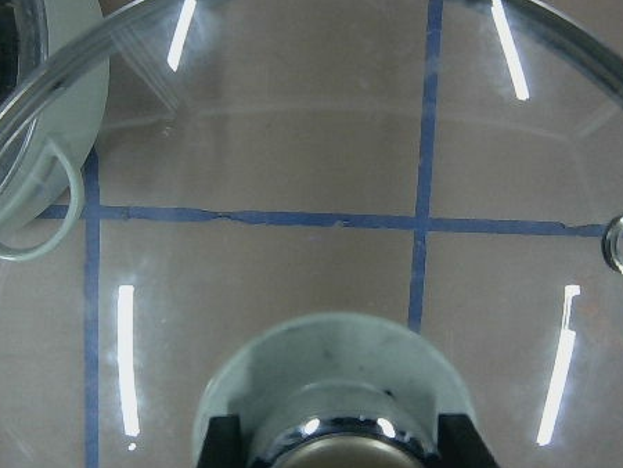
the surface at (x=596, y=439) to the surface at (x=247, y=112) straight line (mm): 330
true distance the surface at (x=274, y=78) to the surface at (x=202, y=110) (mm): 55
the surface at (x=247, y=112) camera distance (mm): 449
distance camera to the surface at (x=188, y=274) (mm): 468
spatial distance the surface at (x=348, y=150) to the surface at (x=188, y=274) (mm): 147
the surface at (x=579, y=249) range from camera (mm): 480
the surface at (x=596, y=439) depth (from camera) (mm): 451
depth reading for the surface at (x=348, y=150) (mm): 462
